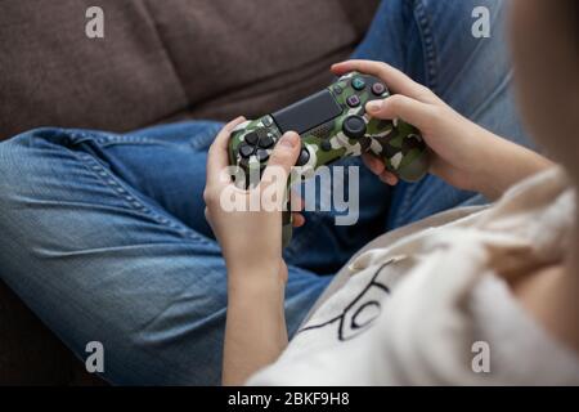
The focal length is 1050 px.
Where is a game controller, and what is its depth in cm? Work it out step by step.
Pixel: (332, 134)
Edges: (229, 142), (414, 129)
Size in the image = √((414 - 229)² + (142 - 129)²) = 185 px
True size ≈ 14.5 cm
Depth = focal length × true size / size in the image = 1050 × 14.5 / 185 = 82.3 cm
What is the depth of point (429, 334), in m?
0.591
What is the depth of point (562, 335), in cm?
59.5
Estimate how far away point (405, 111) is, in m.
0.795
